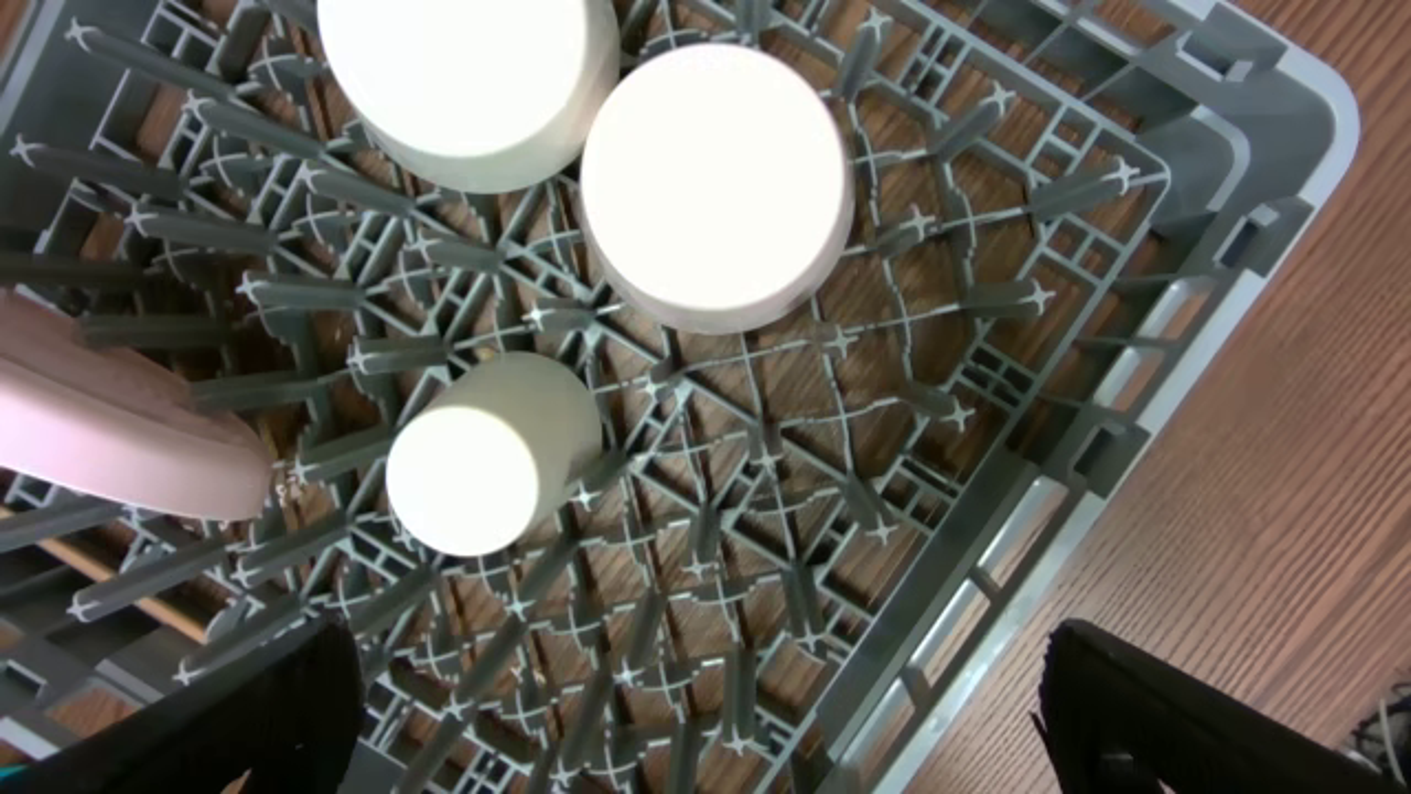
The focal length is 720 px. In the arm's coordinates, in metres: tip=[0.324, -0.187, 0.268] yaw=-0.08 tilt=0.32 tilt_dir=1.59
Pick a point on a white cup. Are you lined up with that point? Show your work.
White cup: pixel (492, 451)
Going straight down, the gripper lands at: (720, 407)
Gap right in the image ≈ -0.080 m
Gap up in the image ≈ -0.003 m
Image right, in the arm's axes = (cos(yaw), sin(yaw)) = (cos(-0.08), sin(-0.08)) = (0.997, -0.080)
Image up, in the arm's axes = (-sin(yaw), cos(yaw)) = (0.080, 0.997)
Move = gap right × image right + gap up × image up = -0.080 × (0.997, -0.080) + (-0.003) × (0.080, 0.997) = (-0.080, 0.003) m
Goal = tip + move = (0.324, -0.187) + (-0.080, 0.003) = (0.244, -0.184) m
Length of the move = √((-0.080)² + 0.003²) = 0.080 m
Lined up (within 0.02 m)? 0.080 ≥ 0.02, so no
